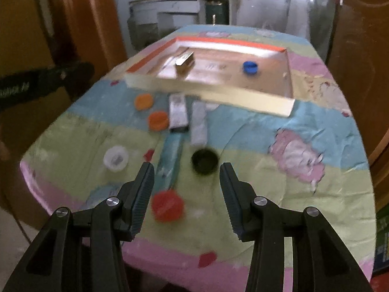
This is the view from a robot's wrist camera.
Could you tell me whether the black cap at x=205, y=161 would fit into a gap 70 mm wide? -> yes
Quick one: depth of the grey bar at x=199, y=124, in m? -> 0.219 m
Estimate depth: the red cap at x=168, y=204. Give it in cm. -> 14.6 cm
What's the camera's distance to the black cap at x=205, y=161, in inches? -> 7.5 in
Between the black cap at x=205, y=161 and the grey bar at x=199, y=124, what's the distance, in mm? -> 48 mm
